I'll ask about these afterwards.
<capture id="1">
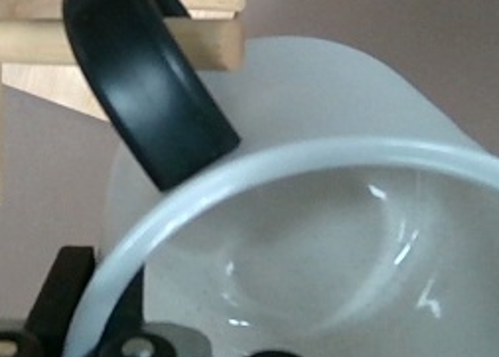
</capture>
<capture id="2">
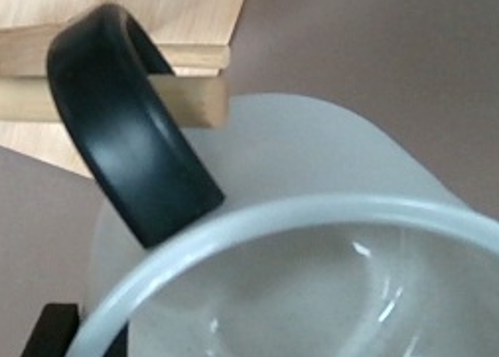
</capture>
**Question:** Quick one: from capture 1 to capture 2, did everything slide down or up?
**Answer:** down

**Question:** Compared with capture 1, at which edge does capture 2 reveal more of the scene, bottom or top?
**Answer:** top

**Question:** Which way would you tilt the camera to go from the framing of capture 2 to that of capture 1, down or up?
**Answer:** down

